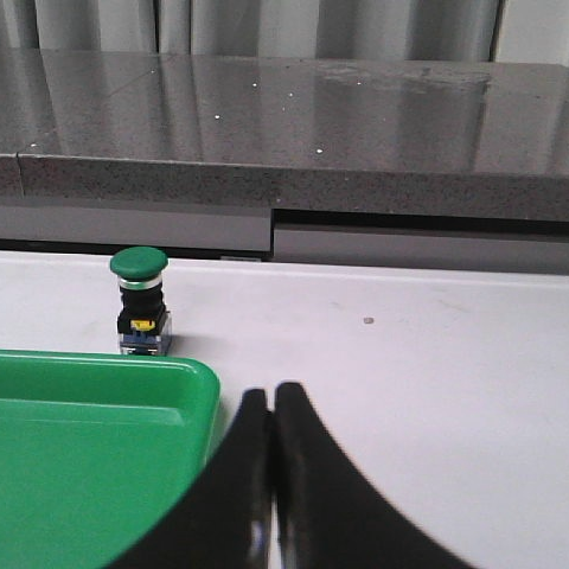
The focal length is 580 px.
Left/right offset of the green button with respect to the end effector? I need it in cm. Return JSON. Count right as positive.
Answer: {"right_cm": -9.2}
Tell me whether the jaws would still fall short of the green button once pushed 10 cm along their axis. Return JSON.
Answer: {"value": true}
